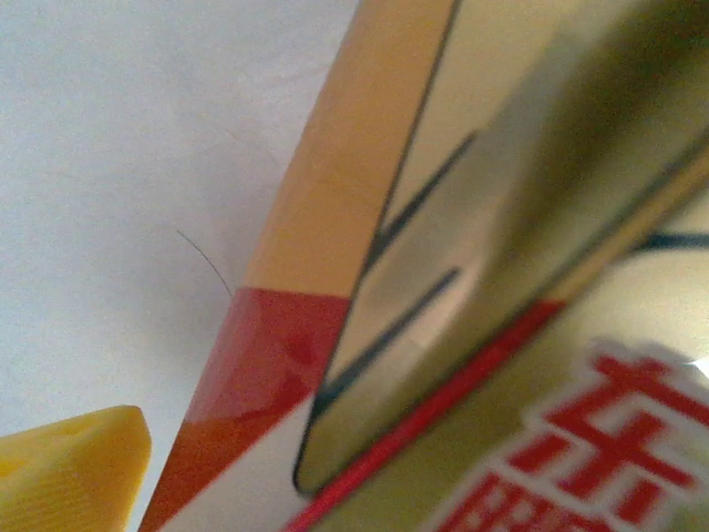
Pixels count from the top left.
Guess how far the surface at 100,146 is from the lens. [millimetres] 99
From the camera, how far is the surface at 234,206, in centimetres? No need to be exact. 10
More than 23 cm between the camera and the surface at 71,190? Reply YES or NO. NO
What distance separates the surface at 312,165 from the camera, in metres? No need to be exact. 0.09
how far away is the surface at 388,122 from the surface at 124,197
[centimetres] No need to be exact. 7
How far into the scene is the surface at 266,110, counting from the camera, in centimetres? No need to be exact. 9
